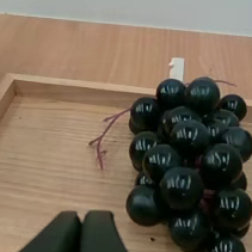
Of the surface at (191, 33) and the surface at (129, 197), the more remote from the camera is the surface at (191, 33).
Of the surface at (60, 21) and the surface at (190, 207), the more remote from the camera is the surface at (60, 21).
Of the surface at (16, 33) and the surface at (8, 190), the more remote from the camera is the surface at (16, 33).
